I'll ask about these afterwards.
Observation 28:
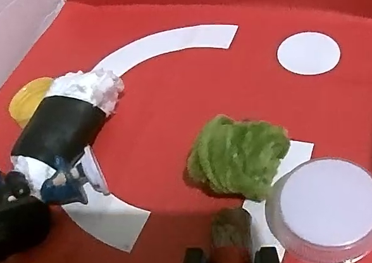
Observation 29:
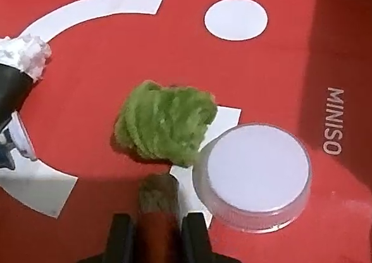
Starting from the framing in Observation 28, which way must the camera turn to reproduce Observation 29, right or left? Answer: Right
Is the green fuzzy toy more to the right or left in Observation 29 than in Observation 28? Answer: Left
